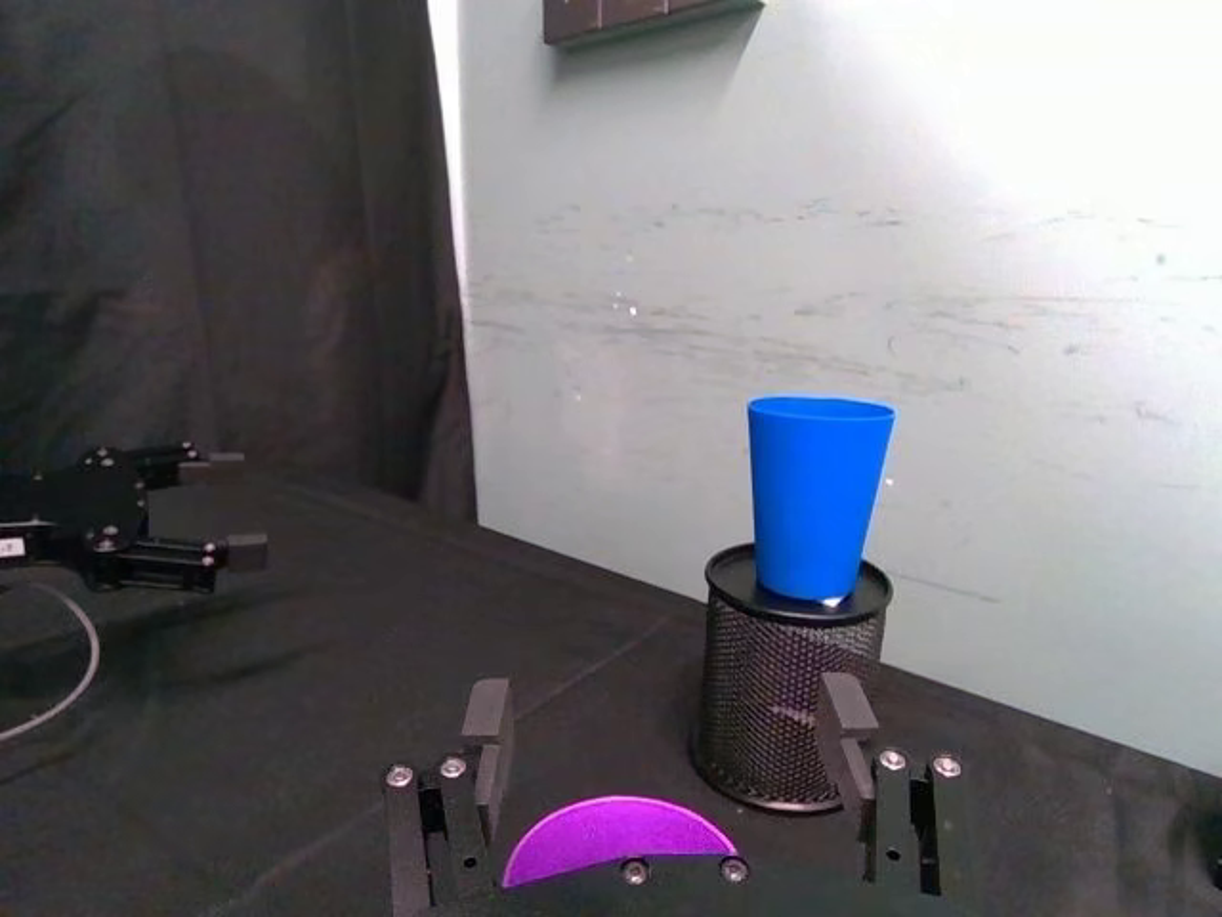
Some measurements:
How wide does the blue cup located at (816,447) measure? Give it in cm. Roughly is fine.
5 centimeters

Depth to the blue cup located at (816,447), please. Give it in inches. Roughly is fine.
12 inches

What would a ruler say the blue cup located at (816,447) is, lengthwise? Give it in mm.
94 millimeters

